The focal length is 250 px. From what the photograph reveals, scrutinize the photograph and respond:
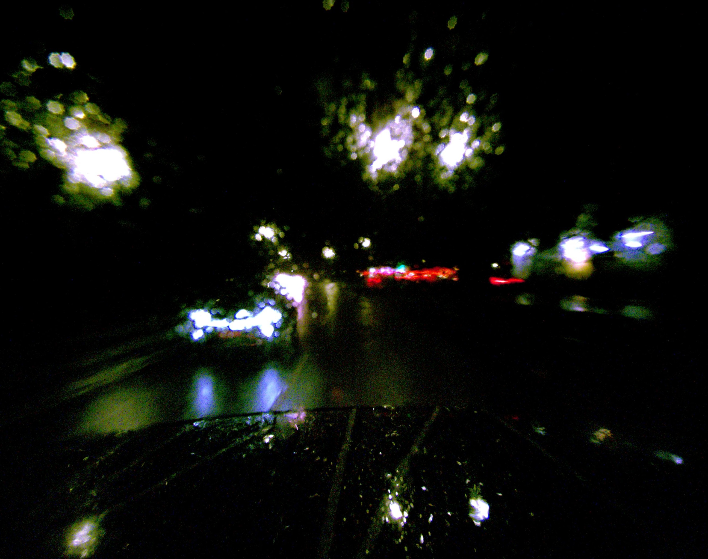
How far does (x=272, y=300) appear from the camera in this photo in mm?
7324

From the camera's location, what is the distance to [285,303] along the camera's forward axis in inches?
264

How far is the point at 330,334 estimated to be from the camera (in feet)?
25.2

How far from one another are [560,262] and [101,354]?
42794 mm

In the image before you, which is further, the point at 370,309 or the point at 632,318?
the point at 370,309

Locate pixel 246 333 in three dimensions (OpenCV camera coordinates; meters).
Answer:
(-2.38, 1.13, 5.45)

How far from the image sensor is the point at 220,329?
527cm

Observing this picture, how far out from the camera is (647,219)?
12.5 metres

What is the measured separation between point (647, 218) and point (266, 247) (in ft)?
107

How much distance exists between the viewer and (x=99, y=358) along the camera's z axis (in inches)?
241

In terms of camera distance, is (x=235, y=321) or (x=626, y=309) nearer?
(x=235, y=321)

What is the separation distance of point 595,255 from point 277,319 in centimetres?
3726

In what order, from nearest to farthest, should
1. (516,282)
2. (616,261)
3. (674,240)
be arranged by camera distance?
1. (516,282)
2. (674,240)
3. (616,261)

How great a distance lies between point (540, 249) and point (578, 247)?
5.22 m

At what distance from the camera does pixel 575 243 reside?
29.9 m

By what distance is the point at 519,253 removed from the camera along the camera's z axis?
3670 cm

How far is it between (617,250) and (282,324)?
119ft

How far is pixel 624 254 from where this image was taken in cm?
2594

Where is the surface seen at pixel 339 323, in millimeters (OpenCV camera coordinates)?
(-605, 1562, 9492)

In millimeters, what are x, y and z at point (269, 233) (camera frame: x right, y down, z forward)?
(-12979, -7373, 37669)

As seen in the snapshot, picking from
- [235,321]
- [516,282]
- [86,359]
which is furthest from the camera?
[516,282]

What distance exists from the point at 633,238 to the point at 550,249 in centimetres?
894

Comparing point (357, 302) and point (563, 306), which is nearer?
point (563, 306)
